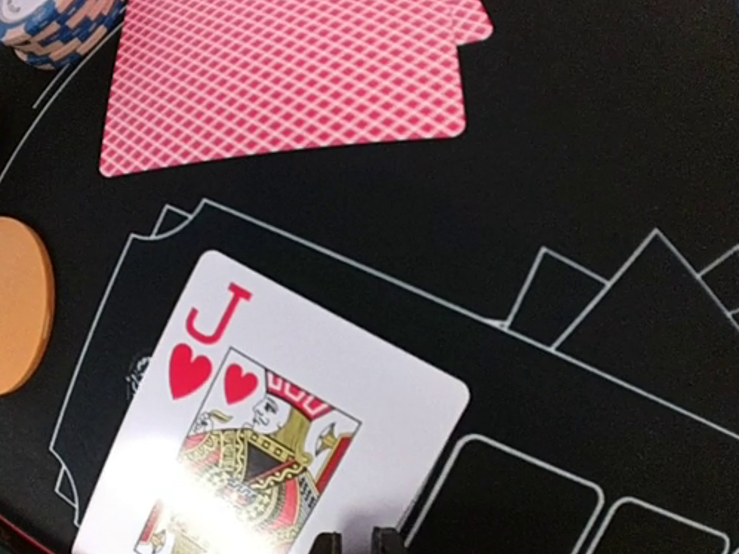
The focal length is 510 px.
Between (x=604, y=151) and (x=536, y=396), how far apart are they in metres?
0.053

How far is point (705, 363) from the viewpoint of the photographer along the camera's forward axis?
9.0 centimetres

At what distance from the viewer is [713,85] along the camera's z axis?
0.322 ft

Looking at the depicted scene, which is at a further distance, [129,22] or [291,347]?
[129,22]

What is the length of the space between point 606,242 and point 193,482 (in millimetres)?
100

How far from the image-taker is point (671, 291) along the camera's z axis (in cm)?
9.3

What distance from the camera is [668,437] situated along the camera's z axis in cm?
8.9

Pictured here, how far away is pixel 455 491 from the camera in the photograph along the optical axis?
3.67 inches

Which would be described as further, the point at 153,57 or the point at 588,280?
the point at 153,57

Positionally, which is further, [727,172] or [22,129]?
[22,129]

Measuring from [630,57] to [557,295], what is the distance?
6.0 centimetres

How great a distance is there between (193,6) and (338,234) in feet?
0.254

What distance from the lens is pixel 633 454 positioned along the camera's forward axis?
8.9 cm

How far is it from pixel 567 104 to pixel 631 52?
2.4 cm

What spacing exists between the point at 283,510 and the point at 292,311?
41mm

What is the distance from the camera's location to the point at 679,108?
9.8cm

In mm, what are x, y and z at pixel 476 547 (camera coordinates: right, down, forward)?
(22, 53, 91)

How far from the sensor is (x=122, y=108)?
0.117 meters

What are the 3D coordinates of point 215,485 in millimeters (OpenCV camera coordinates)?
(-33, 44, 99)

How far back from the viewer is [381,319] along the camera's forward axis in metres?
0.100

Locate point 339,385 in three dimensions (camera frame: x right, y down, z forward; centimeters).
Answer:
(-0.6, 2.1, 9.9)
